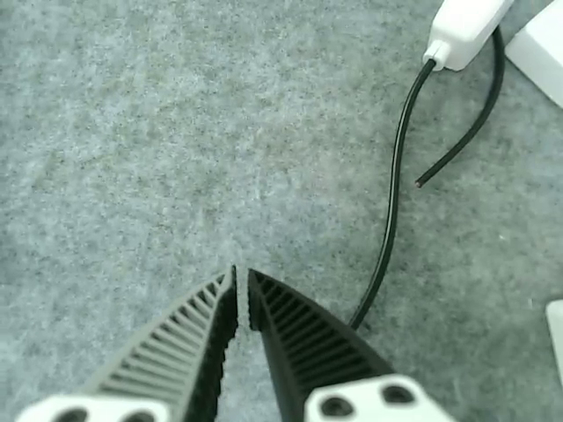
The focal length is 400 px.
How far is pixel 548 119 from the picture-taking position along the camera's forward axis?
6.52 inches

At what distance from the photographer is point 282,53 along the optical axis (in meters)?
0.177

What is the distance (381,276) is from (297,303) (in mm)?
57

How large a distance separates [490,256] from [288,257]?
0.255 feet

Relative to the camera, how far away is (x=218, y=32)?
179mm

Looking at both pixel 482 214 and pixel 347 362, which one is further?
pixel 482 214

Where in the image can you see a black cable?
(396,176)

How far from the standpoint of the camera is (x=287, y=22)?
0.180m

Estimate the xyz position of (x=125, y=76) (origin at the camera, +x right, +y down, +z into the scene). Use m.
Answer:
(-0.065, -0.057, 0.177)

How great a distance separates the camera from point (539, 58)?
0.157 metres

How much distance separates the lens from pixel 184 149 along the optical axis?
0.552 feet

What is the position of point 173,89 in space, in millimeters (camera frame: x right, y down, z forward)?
(-43, -50, 174)

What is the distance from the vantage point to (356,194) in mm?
162

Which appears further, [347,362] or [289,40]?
[289,40]

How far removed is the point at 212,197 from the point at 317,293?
5.7 centimetres

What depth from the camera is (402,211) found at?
160mm

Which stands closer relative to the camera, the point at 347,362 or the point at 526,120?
the point at 347,362

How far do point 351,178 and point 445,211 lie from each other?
0.039 metres
